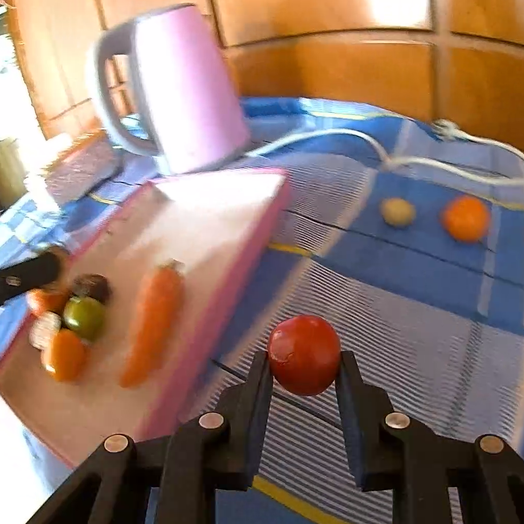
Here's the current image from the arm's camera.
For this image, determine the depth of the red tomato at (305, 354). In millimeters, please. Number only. 108
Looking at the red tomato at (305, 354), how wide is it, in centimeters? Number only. 2.7
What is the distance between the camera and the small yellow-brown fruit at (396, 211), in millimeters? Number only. 261
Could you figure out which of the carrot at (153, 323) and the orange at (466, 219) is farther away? orange
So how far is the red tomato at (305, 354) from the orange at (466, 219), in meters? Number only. 0.197
